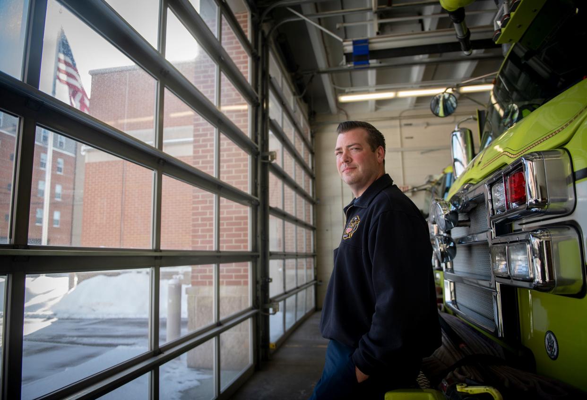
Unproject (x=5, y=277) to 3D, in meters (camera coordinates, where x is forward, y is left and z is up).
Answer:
(1.76, 1.28, -0.35)

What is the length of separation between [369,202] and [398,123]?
10259 millimetres

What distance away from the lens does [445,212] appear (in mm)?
2672

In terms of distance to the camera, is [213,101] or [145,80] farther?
[213,101]

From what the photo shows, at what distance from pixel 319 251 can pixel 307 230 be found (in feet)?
4.31

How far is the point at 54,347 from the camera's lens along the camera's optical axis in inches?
80.1

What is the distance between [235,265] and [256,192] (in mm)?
1102

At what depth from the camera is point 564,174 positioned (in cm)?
153

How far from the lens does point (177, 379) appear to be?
327 cm

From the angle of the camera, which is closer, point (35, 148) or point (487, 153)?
point (35, 148)

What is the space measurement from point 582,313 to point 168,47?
334cm

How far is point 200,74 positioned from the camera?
4.00m

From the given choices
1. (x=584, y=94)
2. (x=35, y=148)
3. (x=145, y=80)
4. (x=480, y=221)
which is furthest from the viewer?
(x=145, y=80)

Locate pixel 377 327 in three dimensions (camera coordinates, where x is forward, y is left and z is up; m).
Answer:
(1.57, -0.33, -0.50)

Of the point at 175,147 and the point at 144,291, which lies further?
the point at 175,147

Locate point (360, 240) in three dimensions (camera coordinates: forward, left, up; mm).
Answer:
(1839, -312, -186)

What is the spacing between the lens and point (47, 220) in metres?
2.02

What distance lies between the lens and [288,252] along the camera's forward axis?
24.4 feet

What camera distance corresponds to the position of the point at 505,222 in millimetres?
2023

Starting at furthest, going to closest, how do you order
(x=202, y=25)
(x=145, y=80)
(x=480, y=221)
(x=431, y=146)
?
(x=431, y=146), (x=202, y=25), (x=145, y=80), (x=480, y=221)

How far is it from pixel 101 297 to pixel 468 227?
243 cm

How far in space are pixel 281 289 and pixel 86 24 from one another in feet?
17.6

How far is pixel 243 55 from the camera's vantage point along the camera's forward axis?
5.59m
